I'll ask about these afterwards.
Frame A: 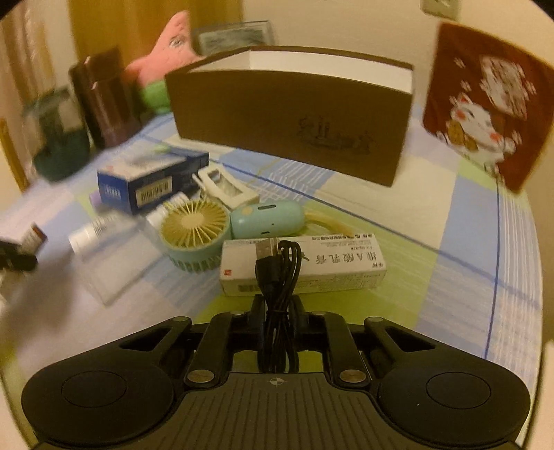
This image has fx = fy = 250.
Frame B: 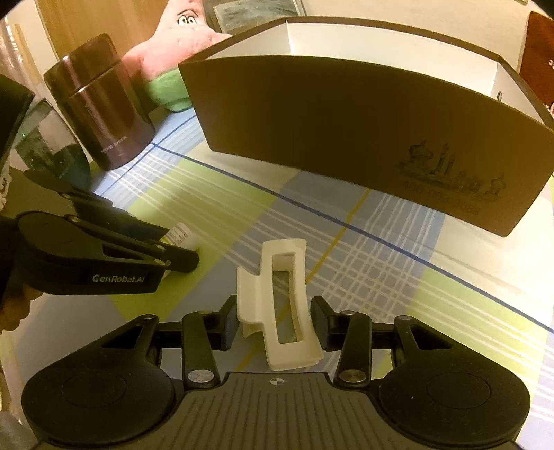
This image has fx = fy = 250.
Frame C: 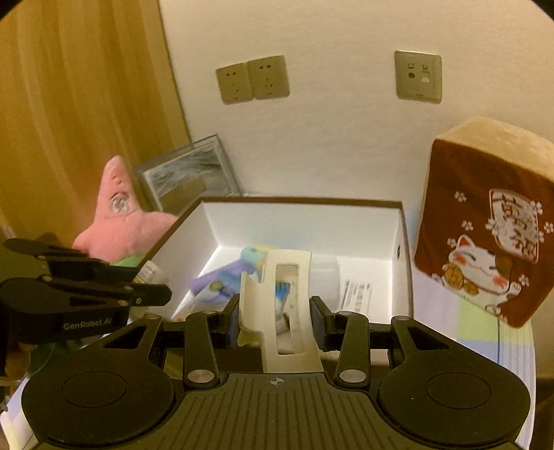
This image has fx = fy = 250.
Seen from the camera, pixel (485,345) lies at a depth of 0.25 m.
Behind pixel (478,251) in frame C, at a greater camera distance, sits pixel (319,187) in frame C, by 0.30 m.
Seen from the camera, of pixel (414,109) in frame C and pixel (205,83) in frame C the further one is pixel (205,83) in frame C.
